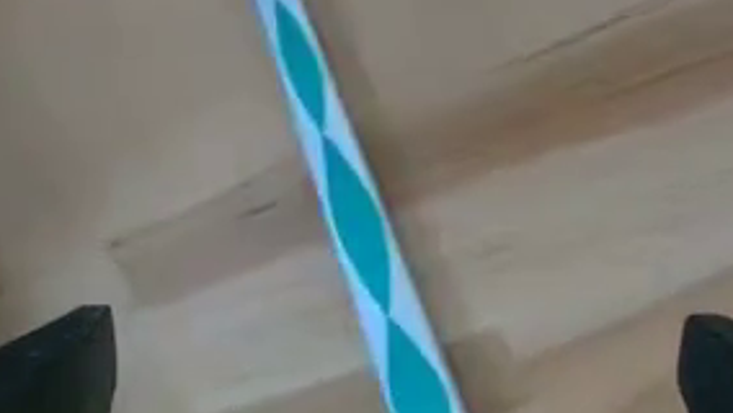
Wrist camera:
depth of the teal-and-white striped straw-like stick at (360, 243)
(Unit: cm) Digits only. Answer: 15.1
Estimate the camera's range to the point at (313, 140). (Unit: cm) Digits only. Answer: 14.8
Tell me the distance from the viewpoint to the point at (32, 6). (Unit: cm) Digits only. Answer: 15.6
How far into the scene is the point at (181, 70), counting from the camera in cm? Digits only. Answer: 15.4
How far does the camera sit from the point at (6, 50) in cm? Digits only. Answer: 16.1
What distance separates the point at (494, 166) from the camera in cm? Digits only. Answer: 14.6
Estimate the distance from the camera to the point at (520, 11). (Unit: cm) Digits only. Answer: 13.7
